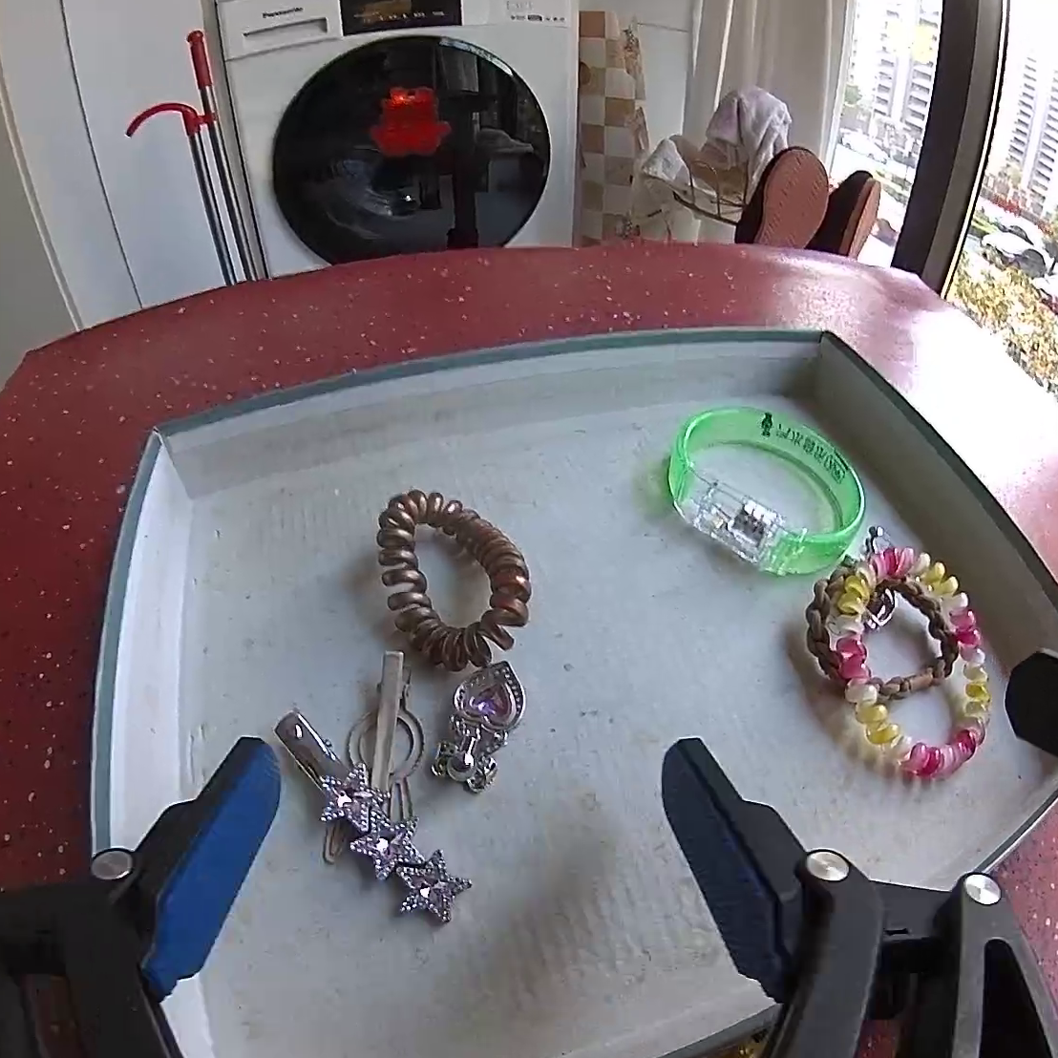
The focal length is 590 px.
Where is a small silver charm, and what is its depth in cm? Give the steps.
Pixel: (487, 704)
Opposite edges: (454, 780), (506, 662)
Apparent span = sqrt((506 - 454)^2 + (780 - 662)^2) = 129 px
Physical span ≈ 3.3 cm
Depth = focal length * physical span / apparent span = 590 * 3.3 / 129 = 15.1 cm
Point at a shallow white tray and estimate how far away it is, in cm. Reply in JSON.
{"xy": [332, 1019], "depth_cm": 10.6}
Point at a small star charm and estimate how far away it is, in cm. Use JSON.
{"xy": [428, 880], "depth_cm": 12.1}
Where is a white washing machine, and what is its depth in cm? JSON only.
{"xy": [402, 96], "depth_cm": 71.7}
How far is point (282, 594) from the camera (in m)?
0.178
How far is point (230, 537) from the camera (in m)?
0.194
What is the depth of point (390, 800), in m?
0.136
